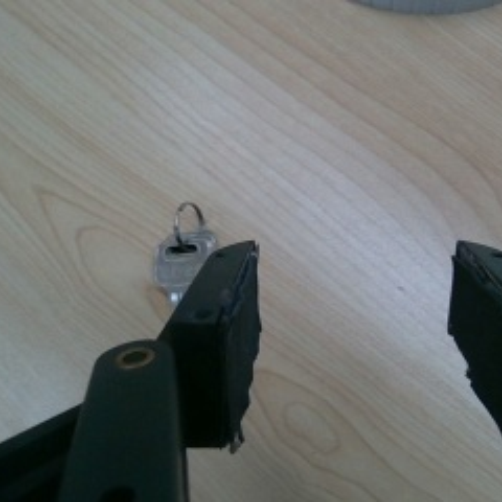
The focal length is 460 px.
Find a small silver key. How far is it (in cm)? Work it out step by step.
Position in the image: (183, 252)
Opposite edges: (159, 283), (203, 219)
Size in pixels = √((203 − 159)² + (283 − 219)²) = 78 px
Real size ≈ 3.3 cm
Distance from the camera = focal length × real size / size in pixels = 460 × 3.3 / 78 = 19.5 cm
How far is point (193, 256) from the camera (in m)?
0.194
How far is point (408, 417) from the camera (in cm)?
17.8
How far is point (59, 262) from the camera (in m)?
0.198
